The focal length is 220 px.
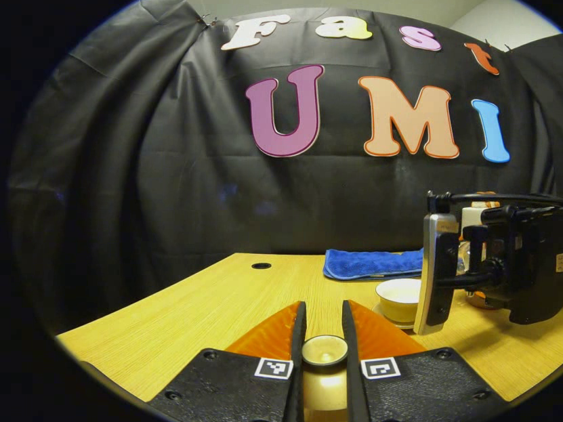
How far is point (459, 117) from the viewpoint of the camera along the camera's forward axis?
48.7 centimetres

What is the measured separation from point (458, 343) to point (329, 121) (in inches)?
26.49

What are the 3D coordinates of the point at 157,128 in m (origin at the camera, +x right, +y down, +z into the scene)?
(-0.434, -0.305, 0.596)

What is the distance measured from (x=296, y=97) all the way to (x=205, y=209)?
488 mm

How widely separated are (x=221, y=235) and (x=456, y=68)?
1.16 meters

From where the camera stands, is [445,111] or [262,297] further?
[445,111]

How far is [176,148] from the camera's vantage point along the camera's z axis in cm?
63.1

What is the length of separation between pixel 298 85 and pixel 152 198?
57.8cm

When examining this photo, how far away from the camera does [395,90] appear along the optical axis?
52.7cm

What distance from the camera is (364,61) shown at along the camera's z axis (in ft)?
1.81

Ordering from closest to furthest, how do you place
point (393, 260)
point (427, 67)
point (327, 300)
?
point (327, 300), point (393, 260), point (427, 67)

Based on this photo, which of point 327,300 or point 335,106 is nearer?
point 327,300

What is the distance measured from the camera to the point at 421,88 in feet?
1.68

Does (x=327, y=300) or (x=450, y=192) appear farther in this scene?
(x=450, y=192)

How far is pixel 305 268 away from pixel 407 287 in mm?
316

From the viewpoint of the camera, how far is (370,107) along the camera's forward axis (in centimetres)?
56.2

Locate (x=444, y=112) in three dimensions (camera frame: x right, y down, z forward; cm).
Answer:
(52.4, -38.3, 49.8)

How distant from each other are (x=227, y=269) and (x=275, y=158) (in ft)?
1.28

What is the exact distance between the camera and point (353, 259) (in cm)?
49.7

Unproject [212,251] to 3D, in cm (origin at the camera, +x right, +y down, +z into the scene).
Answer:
(-23.7, 15.2, 69.5)

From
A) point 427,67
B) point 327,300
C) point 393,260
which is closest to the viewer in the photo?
point 327,300

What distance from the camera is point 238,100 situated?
2.168 feet

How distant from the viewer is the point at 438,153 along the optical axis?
522 mm
